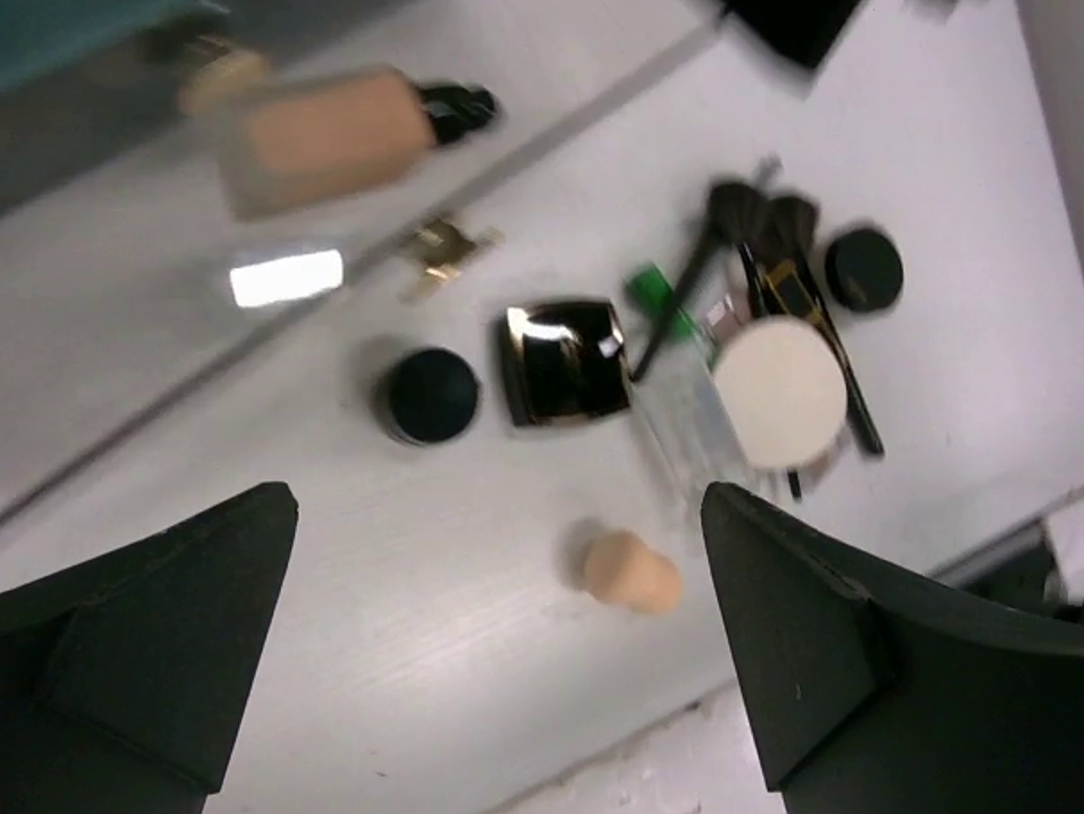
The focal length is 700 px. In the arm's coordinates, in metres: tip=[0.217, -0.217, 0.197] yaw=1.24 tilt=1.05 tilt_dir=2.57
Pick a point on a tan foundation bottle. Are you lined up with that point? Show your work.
Tan foundation bottle: pixel (299, 144)
Going straight down, the gripper lands at: (365, 498)
Error right in the picture ≈ -0.041 m
Error up in the picture ≈ 0.113 m
Picture right, in the arm's axes = (cos(yaw), sin(yaw)) = (cos(1.24), sin(1.24)) = (0.325, 0.946)
Picture up, in the arm's axes = (-sin(yaw), cos(yaw)) = (-0.946, 0.325)
Move = error right × picture right + error up × picture up = -0.041 × (0.325, 0.946) + 0.113 × (-0.946, 0.325) = (-0.120, -0.002) m
Target = tip + move = (0.217, -0.217) + (-0.120, -0.002) = (0.097, -0.219) m
Length of the move = √((-0.120)² + (-0.002)²) = 0.120 m
Lined up (within 0.02 m)? 0.120 ≥ 0.02, so no
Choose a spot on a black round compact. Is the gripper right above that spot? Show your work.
Black round compact: pixel (430, 394)
Going straight down, the gripper lands at: (365, 498)
Error right in the picture ≈ 0.024 m
Error up in the picture ≈ 0.047 m
Picture right, in the arm's axes = (cos(yaw), sin(yaw)) = (cos(1.24), sin(1.24)) = (0.325, 0.946)
Picture up, in the arm's axes = (-sin(yaw), cos(yaw)) = (-0.946, 0.325)
Move = error right × picture right + error up × picture up = 0.024 × (0.325, 0.946) + 0.047 × (-0.946, 0.325) = (-0.037, 0.038) m
Target = tip + move = (0.217, -0.217) + (-0.037, 0.038) = (0.180, -0.179) m
Length of the move = √((-0.037)² + 0.038²) = 0.053 m
Lined up (within 0.02 m)? 0.053 ≥ 0.02, so no
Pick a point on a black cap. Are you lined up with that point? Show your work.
Black cap: pixel (457, 108)
Going straight down, the gripper lands at: (365, 498)
Error right in the picture ≈ 0.012 m
Error up in the picture ≈ 0.137 m
Picture right, in the arm's axes = (cos(yaw), sin(yaw)) = (cos(1.24), sin(1.24)) = (0.325, 0.946)
Picture up, in the arm's axes = (-sin(yaw), cos(yaw)) = (-0.946, 0.325)
Move = error right × picture right + error up × picture up = 0.012 × (0.325, 0.946) + 0.137 × (-0.946, 0.325) = (-0.126, 0.056) m
Target = tip + move = (0.217, -0.217) + (-0.126, 0.056) = (0.091, -0.161) m
Length of the move = √((-0.126)² + 0.056²) = 0.138 m
Lined up (within 0.02 m)? 0.138 ≥ 0.02, so no
